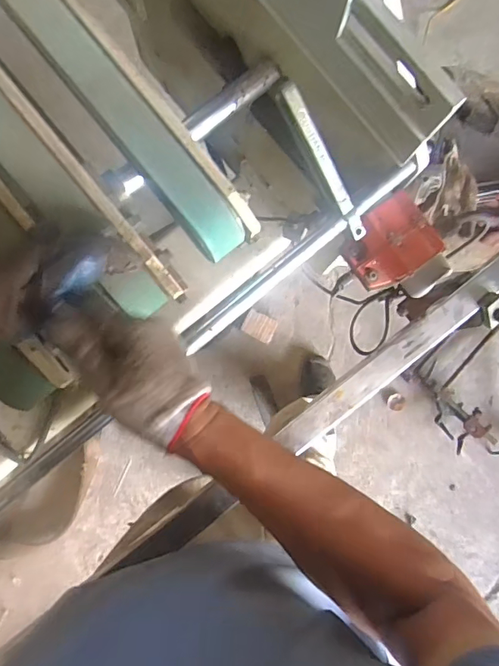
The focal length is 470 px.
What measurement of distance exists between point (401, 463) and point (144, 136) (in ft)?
3.71

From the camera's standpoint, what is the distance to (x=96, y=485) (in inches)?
50.54

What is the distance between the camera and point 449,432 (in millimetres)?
1292

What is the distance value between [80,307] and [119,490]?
1086 mm

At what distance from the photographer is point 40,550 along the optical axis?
1.27m

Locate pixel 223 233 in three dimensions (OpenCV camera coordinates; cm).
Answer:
(-2.6, -9.8, 46.3)

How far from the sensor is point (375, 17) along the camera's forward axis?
37.6 centimetres

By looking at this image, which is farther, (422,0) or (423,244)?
(422,0)

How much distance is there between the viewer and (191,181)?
1.498ft

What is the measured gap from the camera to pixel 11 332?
348 millimetres

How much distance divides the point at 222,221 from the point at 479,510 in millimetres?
1184

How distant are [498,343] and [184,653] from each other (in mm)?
1323

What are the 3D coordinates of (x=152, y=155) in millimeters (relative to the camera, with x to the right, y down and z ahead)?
(-94, -172, 455)

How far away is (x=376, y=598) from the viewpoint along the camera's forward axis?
1.097 feet

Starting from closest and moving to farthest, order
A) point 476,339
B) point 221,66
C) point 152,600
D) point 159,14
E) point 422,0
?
point 152,600
point 221,66
point 159,14
point 476,339
point 422,0

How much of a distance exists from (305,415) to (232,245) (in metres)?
0.19

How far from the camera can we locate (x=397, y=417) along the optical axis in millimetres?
1318

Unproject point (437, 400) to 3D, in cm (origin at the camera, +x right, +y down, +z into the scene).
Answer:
(52.5, 18.7, 130.9)

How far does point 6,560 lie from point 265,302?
1.01 metres

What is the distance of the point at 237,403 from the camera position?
1.33 m

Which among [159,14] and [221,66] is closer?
[221,66]

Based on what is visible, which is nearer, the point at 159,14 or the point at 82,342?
the point at 82,342

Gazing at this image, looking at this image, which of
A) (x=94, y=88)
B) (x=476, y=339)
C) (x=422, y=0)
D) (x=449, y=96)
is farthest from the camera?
(x=422, y=0)
